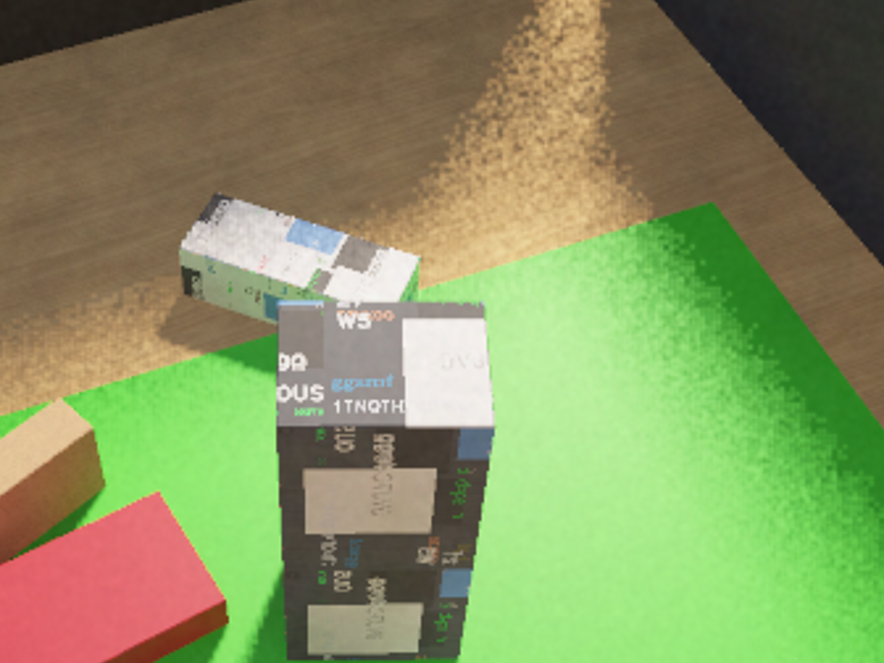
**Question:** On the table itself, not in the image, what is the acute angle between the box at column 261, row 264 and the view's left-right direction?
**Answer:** approximately 20°

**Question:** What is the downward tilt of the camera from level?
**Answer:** approximately 51°

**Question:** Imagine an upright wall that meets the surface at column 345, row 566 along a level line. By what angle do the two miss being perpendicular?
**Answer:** approximately 90°

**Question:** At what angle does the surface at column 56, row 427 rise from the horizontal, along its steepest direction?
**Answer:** approximately 0°

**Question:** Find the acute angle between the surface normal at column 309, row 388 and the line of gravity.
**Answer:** approximately 0°

